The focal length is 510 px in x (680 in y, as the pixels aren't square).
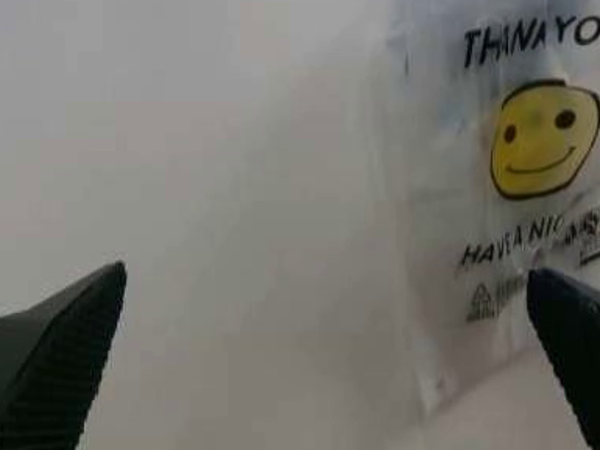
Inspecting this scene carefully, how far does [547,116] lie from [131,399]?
0.460 meters

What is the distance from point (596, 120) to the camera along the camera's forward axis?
0.526 meters

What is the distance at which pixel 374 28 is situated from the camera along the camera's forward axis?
1.589 feet

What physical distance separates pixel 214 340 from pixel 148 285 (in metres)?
0.074

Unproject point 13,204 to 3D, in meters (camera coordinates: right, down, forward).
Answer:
(-0.242, -0.013, 0.419)

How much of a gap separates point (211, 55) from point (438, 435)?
39.6 centimetres

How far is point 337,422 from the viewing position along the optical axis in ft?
1.754

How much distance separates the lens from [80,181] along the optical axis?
0.431 m

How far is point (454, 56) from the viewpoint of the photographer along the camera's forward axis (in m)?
0.467

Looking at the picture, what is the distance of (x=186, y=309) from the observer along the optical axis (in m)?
0.472

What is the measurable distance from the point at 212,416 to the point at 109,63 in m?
0.264

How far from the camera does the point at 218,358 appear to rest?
48.8cm

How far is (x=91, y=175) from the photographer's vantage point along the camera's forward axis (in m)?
0.433

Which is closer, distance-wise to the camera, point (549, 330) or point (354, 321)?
point (549, 330)

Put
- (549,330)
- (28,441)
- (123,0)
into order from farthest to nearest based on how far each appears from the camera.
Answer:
(123,0) > (549,330) > (28,441)

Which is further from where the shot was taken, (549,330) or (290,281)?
(290,281)

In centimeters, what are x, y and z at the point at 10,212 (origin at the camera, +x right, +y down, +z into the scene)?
(-24.5, -0.8, 41.9)

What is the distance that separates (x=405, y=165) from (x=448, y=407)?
226mm

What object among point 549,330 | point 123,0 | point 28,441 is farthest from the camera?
point 123,0

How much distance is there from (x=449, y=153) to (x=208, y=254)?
9.14 inches

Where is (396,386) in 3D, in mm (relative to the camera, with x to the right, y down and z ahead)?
(105, 133, 548)

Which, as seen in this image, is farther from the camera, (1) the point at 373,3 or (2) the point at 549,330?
(1) the point at 373,3

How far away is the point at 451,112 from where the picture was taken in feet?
1.532
